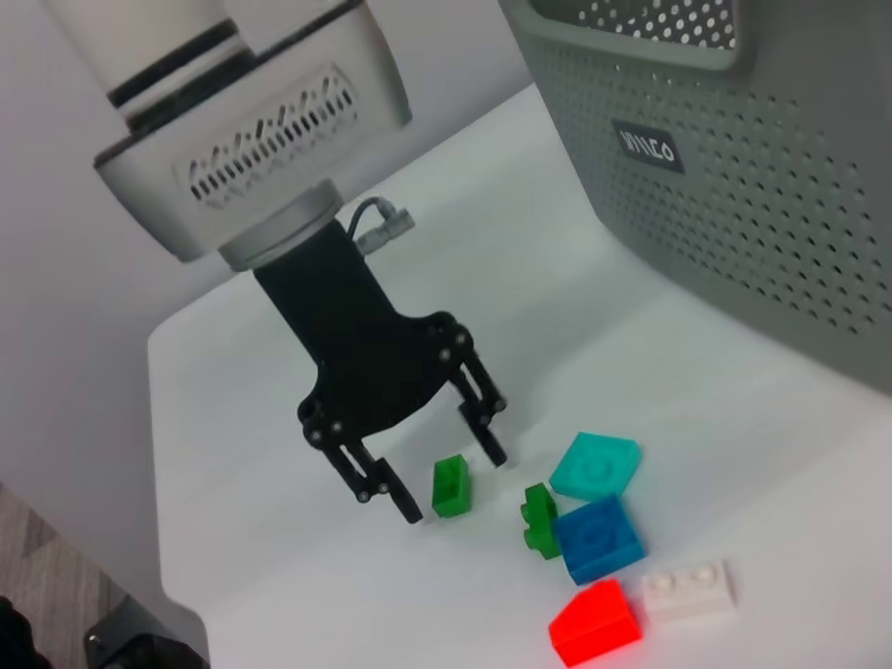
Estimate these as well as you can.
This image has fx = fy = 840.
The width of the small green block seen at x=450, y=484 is 1.9 centimetres.
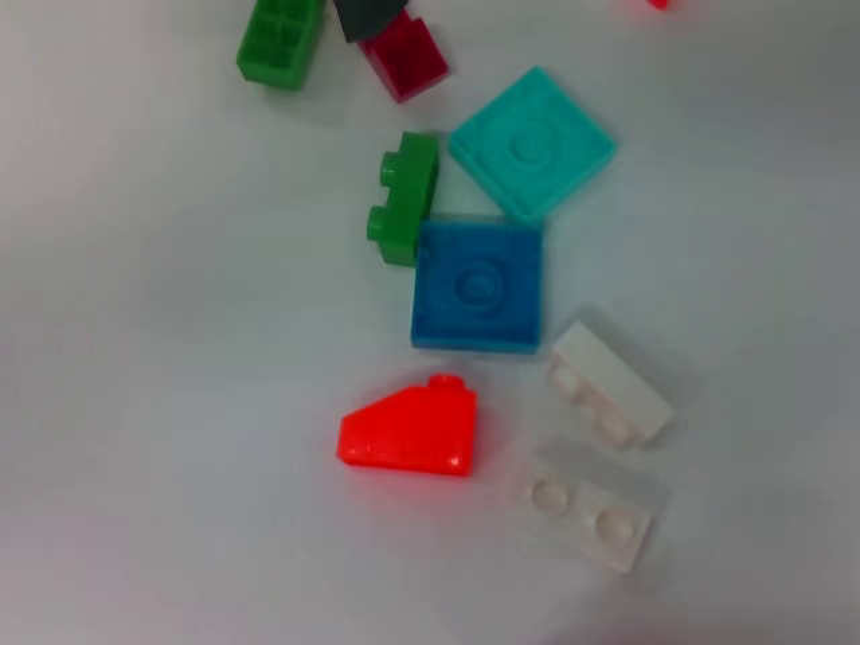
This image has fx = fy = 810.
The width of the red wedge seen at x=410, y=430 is 2.0 centimetres.
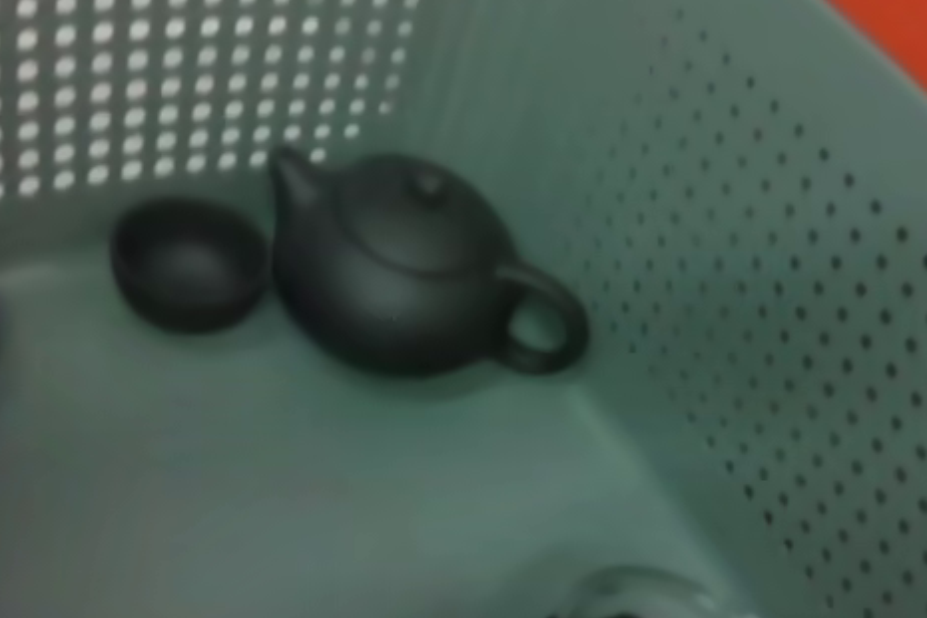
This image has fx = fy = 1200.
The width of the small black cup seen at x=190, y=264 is 4.6 centimetres.
